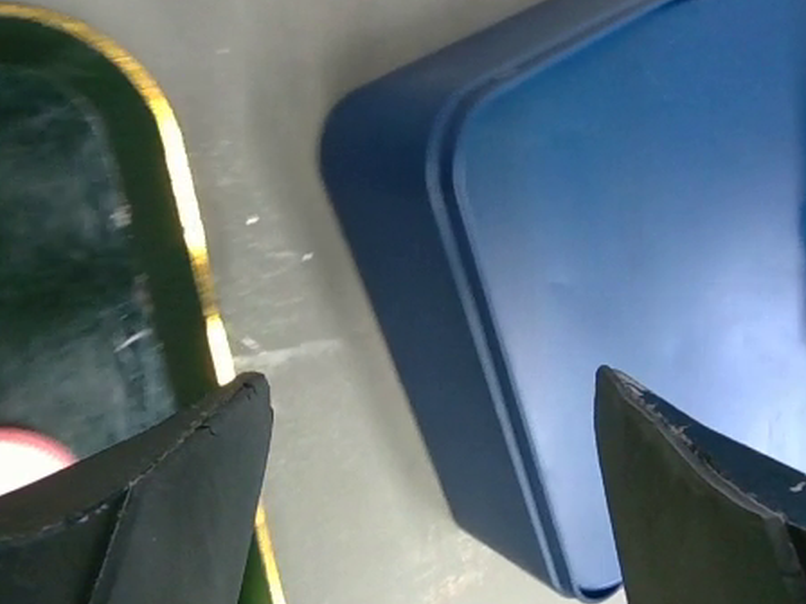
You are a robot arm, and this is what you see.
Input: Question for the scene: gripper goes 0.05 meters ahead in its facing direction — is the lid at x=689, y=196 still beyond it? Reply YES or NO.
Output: YES
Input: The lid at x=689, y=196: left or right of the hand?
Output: right
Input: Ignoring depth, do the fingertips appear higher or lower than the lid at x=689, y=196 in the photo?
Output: lower
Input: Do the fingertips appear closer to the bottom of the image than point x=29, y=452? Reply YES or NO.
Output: NO
